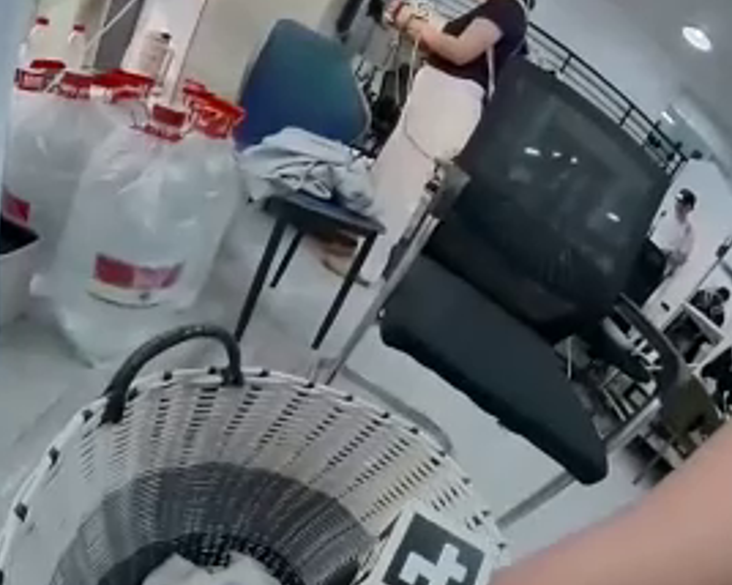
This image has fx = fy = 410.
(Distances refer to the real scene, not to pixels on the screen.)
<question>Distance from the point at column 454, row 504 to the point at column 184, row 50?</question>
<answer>1724 millimeters</answer>
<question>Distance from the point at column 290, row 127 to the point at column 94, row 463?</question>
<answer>1094 millimeters</answer>
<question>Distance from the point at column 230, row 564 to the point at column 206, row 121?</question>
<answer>917 millimeters</answer>
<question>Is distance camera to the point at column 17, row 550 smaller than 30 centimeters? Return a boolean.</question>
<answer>true</answer>
